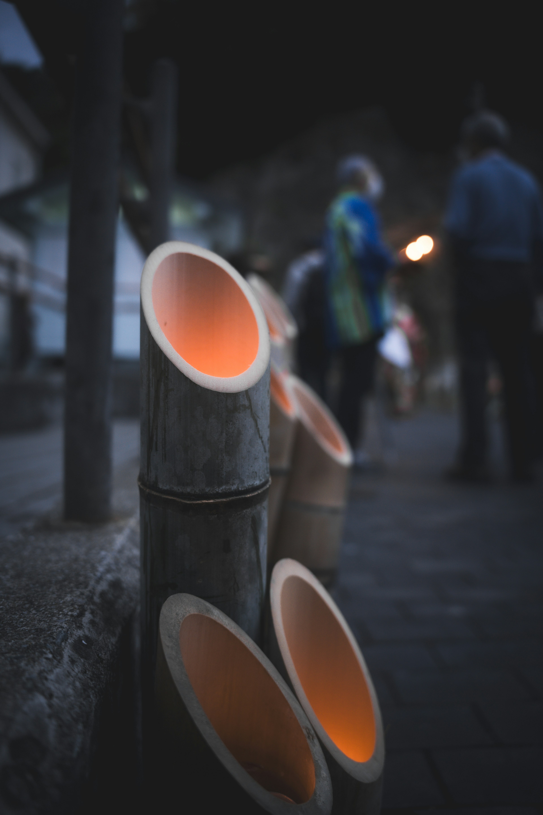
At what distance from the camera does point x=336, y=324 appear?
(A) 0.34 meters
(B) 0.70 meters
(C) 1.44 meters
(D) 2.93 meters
D

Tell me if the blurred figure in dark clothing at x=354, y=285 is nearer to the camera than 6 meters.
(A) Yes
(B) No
A

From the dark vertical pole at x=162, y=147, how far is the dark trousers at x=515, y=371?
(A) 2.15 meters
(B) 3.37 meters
A

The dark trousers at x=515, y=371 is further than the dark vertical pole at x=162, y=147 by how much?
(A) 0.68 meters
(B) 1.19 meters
B

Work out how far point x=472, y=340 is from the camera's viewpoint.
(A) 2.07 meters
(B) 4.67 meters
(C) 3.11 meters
C

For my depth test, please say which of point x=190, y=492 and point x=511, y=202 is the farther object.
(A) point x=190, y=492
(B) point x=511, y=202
B

